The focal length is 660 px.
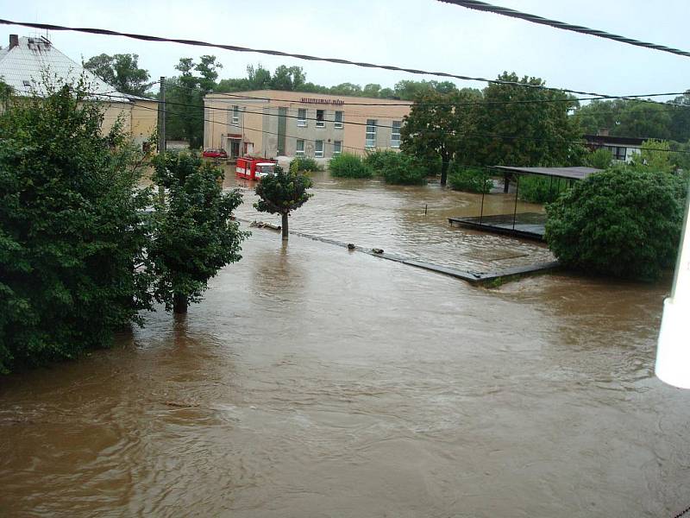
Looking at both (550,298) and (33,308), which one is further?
(550,298)

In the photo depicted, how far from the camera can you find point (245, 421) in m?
8.87

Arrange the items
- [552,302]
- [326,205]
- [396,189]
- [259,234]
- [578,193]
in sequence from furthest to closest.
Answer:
[396,189] → [326,205] → [259,234] → [578,193] → [552,302]

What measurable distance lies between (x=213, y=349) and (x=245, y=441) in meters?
3.49

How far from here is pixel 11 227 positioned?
9.54 metres

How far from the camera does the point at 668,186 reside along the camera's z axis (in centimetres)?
1803

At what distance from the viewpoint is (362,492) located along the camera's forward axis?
7.30 meters

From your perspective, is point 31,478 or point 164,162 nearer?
point 31,478

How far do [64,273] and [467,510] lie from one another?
676 centimetres

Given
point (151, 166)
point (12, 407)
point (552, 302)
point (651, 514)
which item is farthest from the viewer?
point (552, 302)

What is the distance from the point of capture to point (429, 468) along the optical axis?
25.9ft

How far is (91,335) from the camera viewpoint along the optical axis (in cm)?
1077

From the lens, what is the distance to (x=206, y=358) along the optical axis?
11125 millimetres

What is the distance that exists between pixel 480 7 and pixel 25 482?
6586mm

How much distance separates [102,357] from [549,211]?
561 inches

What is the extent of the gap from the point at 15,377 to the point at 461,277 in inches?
445

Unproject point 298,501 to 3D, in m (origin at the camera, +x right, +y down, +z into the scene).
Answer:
(-0.49, 2.58, 7.08)

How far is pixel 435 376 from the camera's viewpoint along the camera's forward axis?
425 inches

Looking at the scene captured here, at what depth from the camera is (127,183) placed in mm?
11406

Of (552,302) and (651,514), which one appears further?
(552,302)

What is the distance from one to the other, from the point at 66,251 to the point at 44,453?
9.97ft

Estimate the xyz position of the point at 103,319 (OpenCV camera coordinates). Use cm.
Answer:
(-386, 96, 1063)

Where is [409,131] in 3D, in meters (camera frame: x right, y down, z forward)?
(4.30, -8.52, 44.50)
